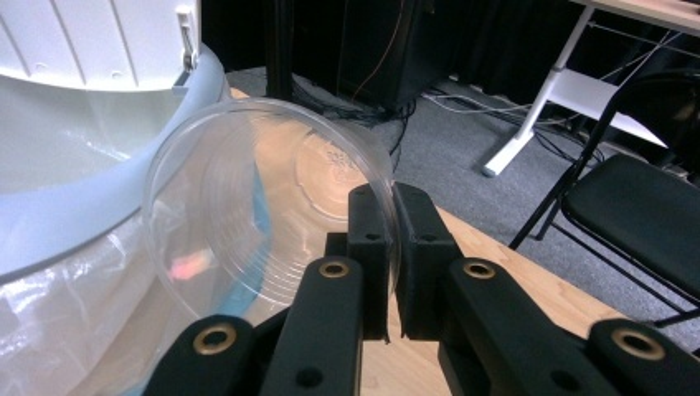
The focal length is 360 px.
sensor-to-bin @ (73, 205) distance:
4.9 inches
distance between the spot at (25, 246) and the spot at (124, 167):
1.5 inches
the spot at (146, 296)-the spot at (146, 80) closer to camera:
The spot at (146, 296)
